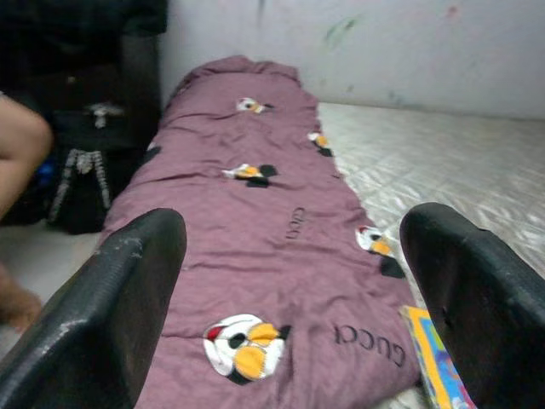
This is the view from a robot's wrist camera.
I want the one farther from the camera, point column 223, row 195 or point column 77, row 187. Measured from the camera, the farther of point column 223, row 195 and point column 77, row 187 is point column 77, row 187.
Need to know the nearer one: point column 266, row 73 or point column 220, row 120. Comparing point column 266, row 73 with point column 220, row 120, the nearer to the camera is point column 220, row 120.
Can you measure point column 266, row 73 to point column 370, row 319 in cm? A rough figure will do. The actual distance between point column 266, row 73 and point column 370, row 319 is close to 110 centimetres.
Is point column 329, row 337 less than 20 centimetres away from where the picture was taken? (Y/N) N
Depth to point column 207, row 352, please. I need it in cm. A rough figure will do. The camera is separated from point column 207, row 352 by 39 centimetres.
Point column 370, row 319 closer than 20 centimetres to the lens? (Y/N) N
